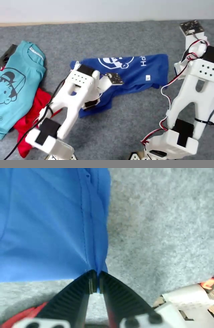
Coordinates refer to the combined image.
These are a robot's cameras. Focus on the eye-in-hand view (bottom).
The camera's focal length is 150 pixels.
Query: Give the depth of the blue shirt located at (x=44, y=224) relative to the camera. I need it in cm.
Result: 13.7 centimeters
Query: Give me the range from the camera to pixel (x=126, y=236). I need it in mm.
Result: 164 millimeters
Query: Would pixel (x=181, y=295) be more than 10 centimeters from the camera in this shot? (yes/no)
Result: Yes
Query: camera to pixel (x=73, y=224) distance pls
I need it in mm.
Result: 136 millimeters
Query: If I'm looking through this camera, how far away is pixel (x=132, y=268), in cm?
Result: 19.1 centimeters
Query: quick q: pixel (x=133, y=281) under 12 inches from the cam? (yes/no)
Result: Yes
